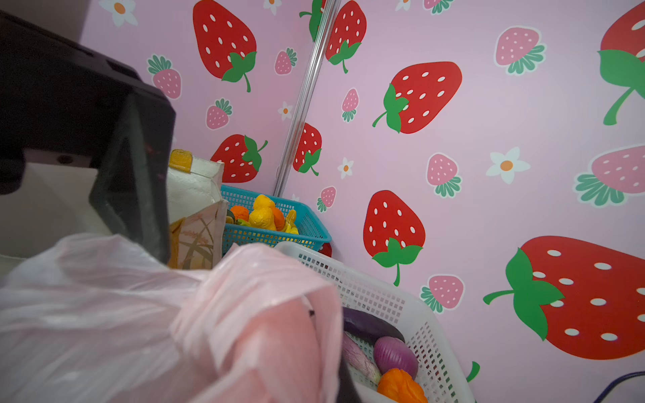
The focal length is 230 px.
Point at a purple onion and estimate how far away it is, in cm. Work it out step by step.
Location: (394, 354)
Edge pixels: (373, 352), (417, 361)
Span in the image = sqrt((417 - 373)**2 + (361 - 352)**2) = 45 px
Physical span ~ 7.2 cm
Depth = focal length * physical span / span in the image = 230 * 7.2 / 45 = 36.8 cm
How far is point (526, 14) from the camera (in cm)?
42.5
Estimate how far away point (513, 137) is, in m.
0.424
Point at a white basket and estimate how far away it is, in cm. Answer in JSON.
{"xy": [384, 296], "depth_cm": 49.2}
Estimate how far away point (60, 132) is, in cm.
10.9
